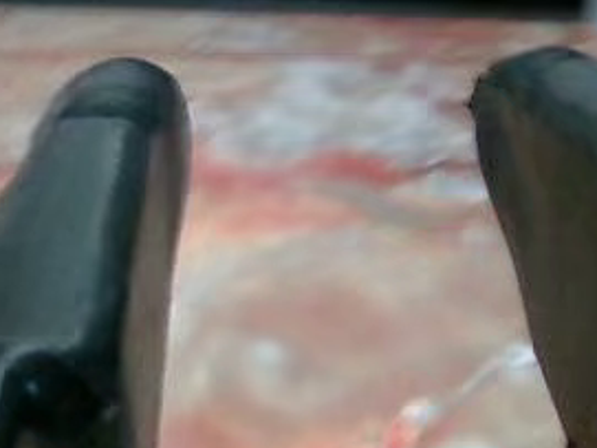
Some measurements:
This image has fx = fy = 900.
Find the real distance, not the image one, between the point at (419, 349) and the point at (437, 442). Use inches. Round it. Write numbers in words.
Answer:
two inches
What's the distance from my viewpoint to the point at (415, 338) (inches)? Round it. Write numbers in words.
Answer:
fourteen inches
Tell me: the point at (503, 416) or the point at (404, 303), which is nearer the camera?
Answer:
the point at (503, 416)
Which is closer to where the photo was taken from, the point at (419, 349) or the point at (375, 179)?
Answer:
the point at (419, 349)
